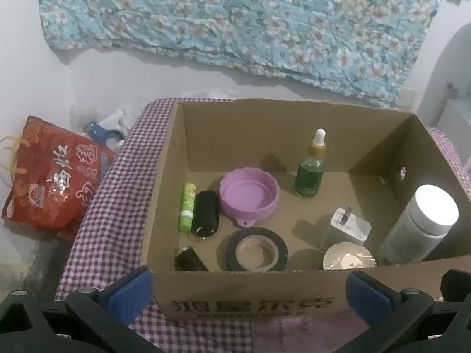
- Which piece, right or left, would the green stick at (187, 206) land in if the picture were sliced top to bottom at a point between the ribbed disc at (348, 258) and the green stick at (187, 206)?
- Left.
- Suppose the white-capped jar at (421, 223) is rotated so it points at the purple round lid at (249, 193). Does it then point left or right in the camera's view?
- Left.
- If the white plug at (345, 229) drifted to the left in the image and the purple round lid at (249, 193) didn't move, would the two get closer horizontally?
- Yes.
- A card covers exactly one half of the image, left or right. Which half must it be if the white-capped jar at (421, 223) is showing?
- Left.
